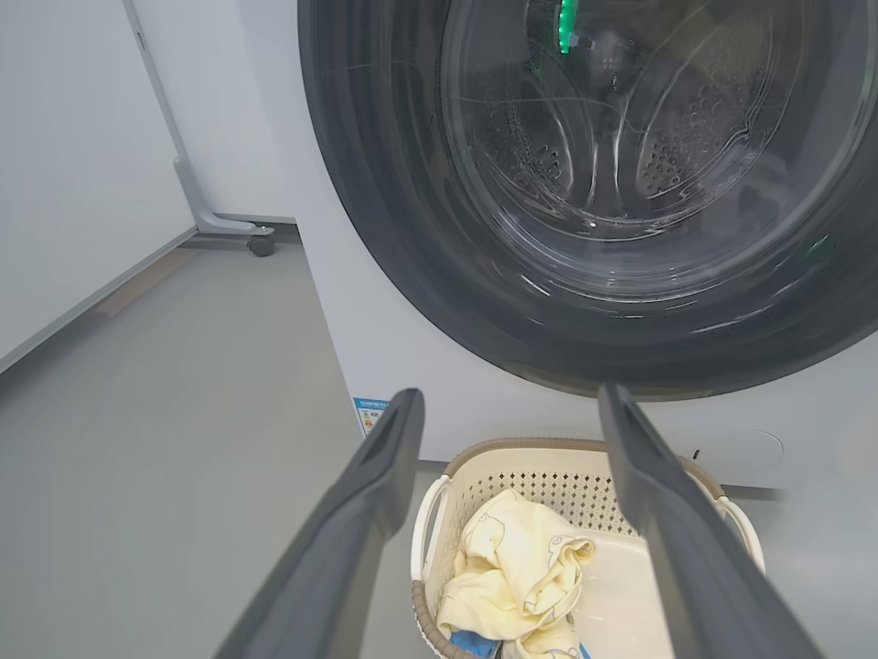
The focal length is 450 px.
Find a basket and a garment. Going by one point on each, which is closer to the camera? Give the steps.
Basket: pixel (553, 469), depth ≈ 51.7 cm
Garment: pixel (525, 552), depth ≈ 43.6 cm
Compare the depths: 43.6 < 51.7
Closer to the camera: garment
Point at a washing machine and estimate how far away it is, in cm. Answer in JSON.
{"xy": [647, 195], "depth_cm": 42.2}
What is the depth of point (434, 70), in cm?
34.4
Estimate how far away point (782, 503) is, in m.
0.61
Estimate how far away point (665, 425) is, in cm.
53.0
